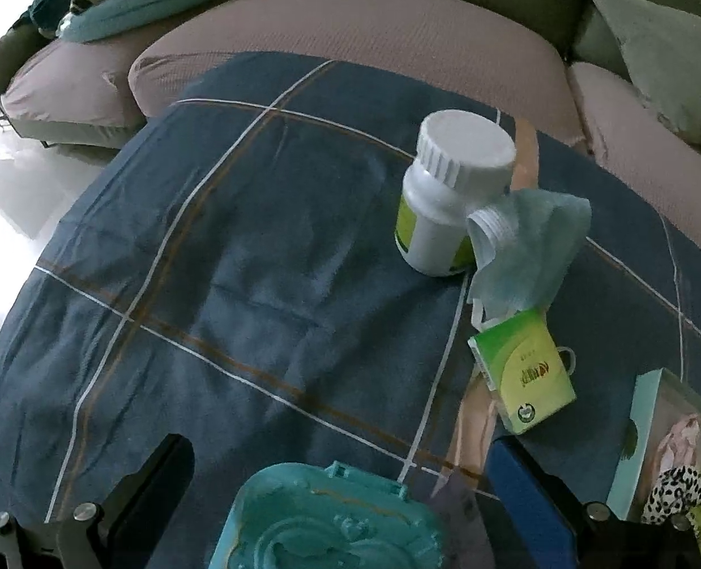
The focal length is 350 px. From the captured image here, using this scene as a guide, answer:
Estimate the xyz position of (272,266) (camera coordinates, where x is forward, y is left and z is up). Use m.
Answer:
(0.223, 0.050, 0.013)

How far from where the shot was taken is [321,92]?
31.3 cm

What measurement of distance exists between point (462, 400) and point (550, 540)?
13.5 cm

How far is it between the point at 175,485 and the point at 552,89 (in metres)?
0.632

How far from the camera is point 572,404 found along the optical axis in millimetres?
192

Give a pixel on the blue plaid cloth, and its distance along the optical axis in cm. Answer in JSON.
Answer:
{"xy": [256, 289], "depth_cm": 21.6}

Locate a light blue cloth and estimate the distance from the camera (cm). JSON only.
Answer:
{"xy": [532, 243], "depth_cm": 16.8}

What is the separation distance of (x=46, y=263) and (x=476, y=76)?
0.516 metres

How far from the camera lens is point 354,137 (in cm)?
28.0

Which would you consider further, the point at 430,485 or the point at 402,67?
the point at 402,67

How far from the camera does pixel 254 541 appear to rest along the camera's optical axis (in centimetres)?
8.8

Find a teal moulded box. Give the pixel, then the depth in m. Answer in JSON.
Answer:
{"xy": [329, 560], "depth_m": 0.086}

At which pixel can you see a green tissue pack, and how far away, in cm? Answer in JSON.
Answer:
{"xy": [525, 370], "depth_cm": 18.0}

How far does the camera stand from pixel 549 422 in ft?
0.612

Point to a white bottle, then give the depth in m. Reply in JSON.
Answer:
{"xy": [448, 198], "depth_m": 0.171}

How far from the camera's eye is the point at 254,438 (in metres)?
0.173

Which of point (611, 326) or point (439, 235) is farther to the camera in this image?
point (611, 326)

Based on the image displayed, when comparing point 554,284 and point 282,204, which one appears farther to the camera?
point 282,204

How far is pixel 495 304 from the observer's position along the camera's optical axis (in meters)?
0.202

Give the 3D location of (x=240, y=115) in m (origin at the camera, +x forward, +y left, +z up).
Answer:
(0.284, 0.098, 0.160)

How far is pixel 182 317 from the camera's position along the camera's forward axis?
205 mm

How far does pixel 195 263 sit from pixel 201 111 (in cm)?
17.7
